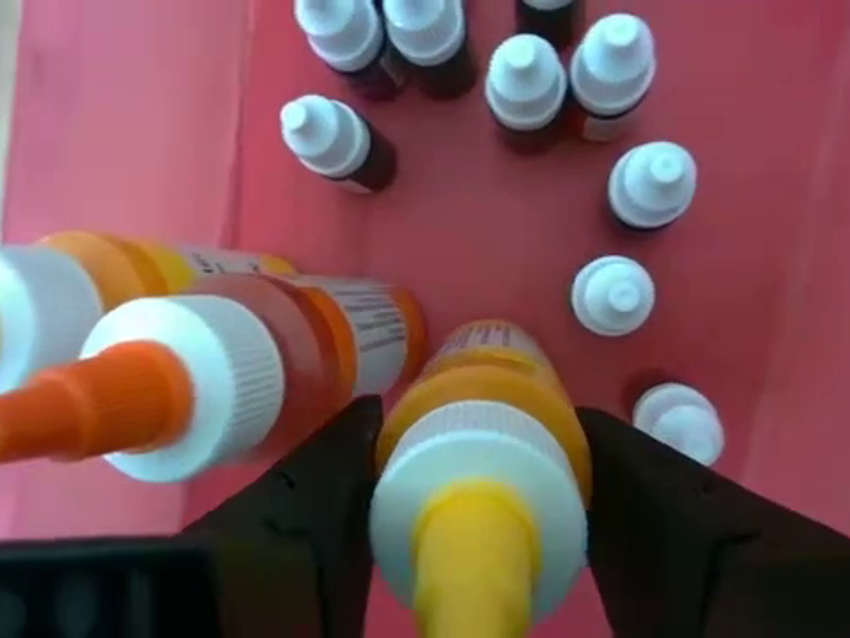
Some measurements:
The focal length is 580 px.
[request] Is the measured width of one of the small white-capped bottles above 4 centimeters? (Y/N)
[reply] N
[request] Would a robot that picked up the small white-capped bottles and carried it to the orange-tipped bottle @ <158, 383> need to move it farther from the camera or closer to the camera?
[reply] closer
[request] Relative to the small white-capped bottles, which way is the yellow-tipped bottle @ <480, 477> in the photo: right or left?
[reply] left
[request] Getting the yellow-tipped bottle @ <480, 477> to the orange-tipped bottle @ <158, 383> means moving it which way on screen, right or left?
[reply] left
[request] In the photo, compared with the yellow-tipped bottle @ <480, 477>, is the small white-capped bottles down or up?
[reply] up
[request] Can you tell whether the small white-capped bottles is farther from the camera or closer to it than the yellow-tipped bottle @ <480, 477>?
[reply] farther
